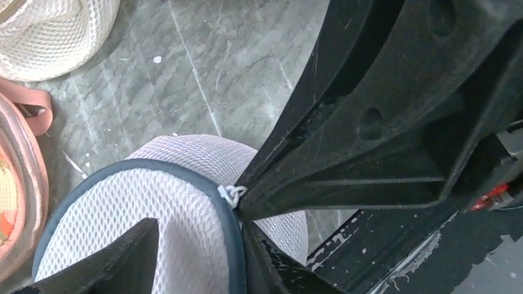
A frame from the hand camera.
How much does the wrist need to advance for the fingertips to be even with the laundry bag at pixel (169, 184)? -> 1.7 centimeters
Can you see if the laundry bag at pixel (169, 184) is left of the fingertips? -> Yes
